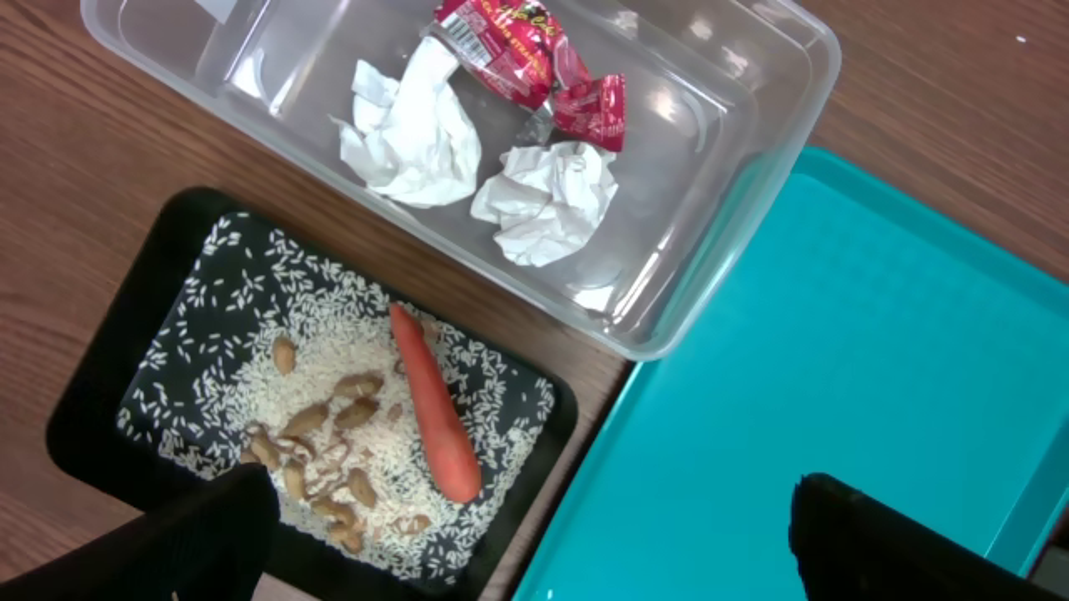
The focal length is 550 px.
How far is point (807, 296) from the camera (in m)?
0.36
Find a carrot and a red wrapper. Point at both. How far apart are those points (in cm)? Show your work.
Carrot: at (451, 453), depth ≈ 32.8 cm
Red wrapper: at (503, 34), depth ≈ 31.7 cm
Offset across the image ≈ 25.1 cm
Depth offset = 32.8 − 31.7 = 1.1 cm
Distance = √(offset across the image² + depth offset²) = √(25.1² + 1.1²) = 25.1 cm
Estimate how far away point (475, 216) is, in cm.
33.8
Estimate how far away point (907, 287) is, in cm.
36.7
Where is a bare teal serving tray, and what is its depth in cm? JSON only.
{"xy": [866, 368], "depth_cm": 36.8}
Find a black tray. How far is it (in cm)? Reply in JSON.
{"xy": [112, 464], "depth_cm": 34.4}
